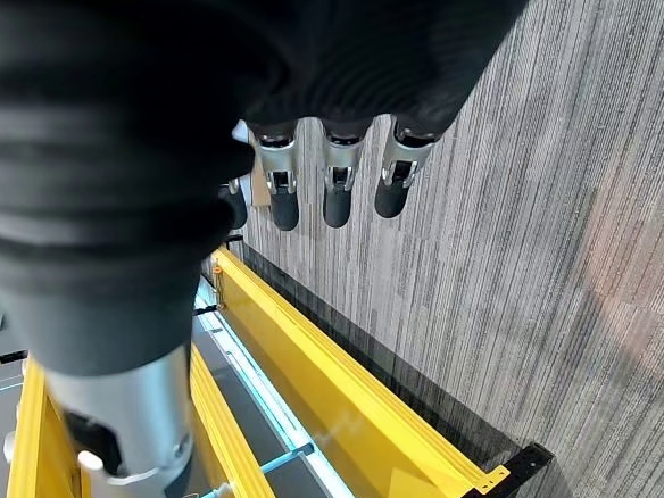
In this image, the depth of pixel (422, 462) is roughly 60.7 centimetres.
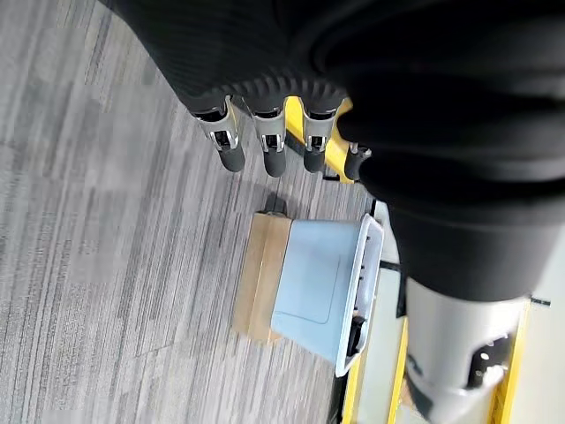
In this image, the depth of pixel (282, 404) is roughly 130.0 centimetres.
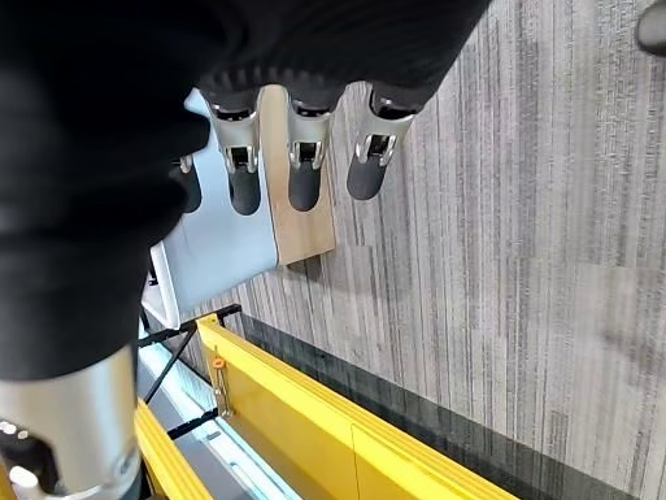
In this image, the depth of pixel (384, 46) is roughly 8.1 centimetres.
